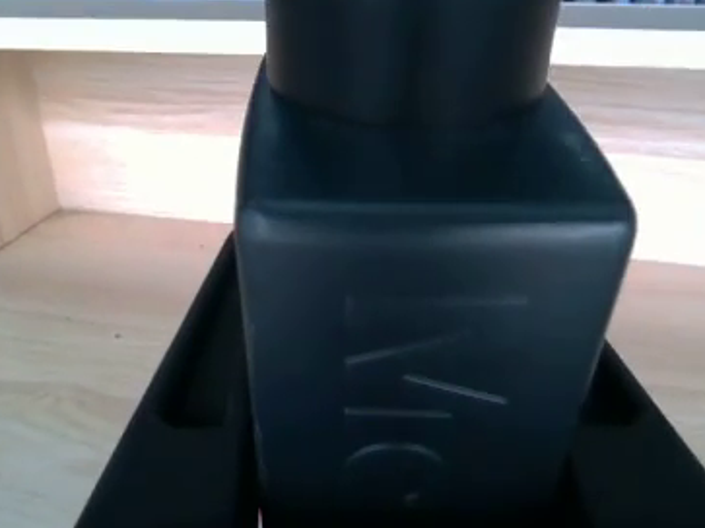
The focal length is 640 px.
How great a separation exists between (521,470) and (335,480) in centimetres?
2.1

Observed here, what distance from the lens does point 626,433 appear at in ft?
0.27

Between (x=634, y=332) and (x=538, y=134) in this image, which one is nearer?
(x=538, y=134)

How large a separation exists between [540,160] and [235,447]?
0.05m

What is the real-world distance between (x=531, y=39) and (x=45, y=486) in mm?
285

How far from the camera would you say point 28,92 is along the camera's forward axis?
0.51m

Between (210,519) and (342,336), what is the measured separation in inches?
0.95

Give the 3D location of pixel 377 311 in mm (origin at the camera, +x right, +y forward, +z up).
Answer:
(2, 61, -5)

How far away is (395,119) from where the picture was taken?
0.07 metres

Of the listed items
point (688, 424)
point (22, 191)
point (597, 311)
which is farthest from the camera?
point (22, 191)

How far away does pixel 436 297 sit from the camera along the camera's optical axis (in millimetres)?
61

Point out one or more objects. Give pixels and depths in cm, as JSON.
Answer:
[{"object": "black bottle", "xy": [434, 301], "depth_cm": 6.1}]

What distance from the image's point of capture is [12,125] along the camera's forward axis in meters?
0.50

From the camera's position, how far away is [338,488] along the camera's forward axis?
0.241 feet

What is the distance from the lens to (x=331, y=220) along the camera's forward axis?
57mm

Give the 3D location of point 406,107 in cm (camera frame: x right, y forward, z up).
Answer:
(0.6, 6.6, 1.6)

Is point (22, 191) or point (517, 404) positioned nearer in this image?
point (517, 404)

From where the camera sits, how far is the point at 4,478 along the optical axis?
0.28 meters
